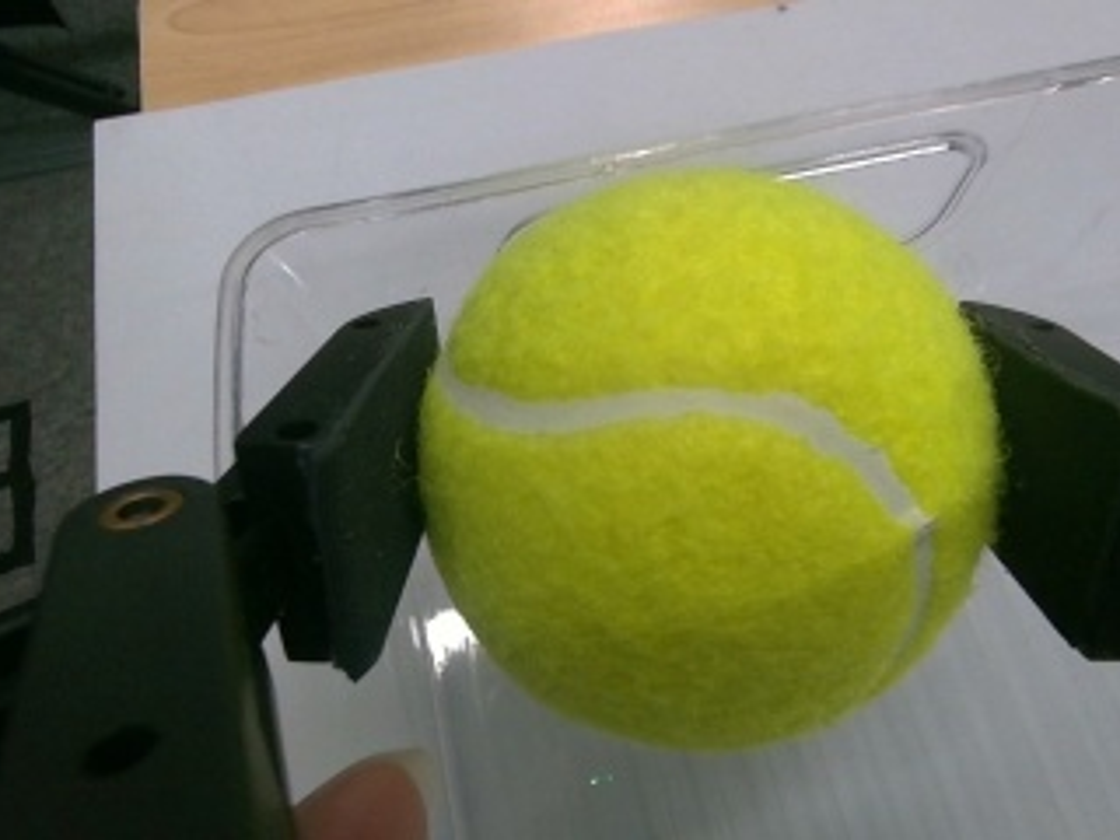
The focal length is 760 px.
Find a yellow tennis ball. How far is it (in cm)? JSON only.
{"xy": [708, 460], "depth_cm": 7.5}
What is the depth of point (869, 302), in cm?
8.1
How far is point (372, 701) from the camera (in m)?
0.15
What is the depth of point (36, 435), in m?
0.86
